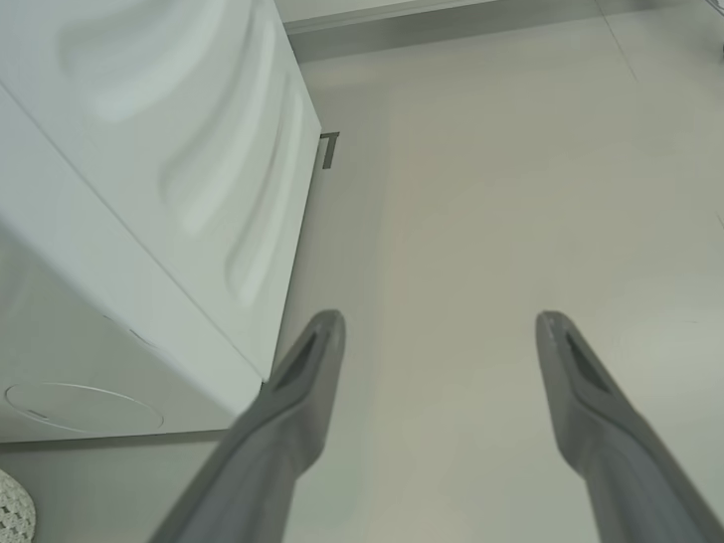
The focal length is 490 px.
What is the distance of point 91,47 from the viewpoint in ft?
1.011

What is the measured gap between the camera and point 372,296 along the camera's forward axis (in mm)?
545

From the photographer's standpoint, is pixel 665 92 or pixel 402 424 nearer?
pixel 402 424

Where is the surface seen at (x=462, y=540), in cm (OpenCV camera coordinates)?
(7.6, 21.0, 35.7)

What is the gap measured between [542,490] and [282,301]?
1.037 feet

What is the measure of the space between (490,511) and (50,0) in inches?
16.87

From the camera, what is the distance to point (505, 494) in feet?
1.205

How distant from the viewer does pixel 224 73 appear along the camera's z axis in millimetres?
474

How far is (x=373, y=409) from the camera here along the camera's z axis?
45.1cm

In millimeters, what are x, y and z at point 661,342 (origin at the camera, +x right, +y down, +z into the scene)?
(266, 63, 408)

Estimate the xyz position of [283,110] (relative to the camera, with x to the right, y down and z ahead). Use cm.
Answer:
(-9.2, -18.7, 61.2)

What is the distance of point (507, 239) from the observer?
548mm

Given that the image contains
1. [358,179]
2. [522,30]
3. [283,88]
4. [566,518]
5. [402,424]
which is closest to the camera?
[566,518]

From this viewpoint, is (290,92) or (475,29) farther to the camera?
(475,29)

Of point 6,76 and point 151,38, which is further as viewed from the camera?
point 151,38

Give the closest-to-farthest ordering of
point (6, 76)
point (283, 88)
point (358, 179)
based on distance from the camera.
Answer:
point (6, 76)
point (283, 88)
point (358, 179)

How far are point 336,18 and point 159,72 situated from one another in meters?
0.606

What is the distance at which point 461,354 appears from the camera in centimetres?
46.3

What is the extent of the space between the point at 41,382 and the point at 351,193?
0.434 meters

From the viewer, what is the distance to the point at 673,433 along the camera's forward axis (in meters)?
0.354

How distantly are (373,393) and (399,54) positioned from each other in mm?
717

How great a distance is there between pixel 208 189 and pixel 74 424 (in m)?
0.212

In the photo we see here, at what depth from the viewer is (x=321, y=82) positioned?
37.54 inches
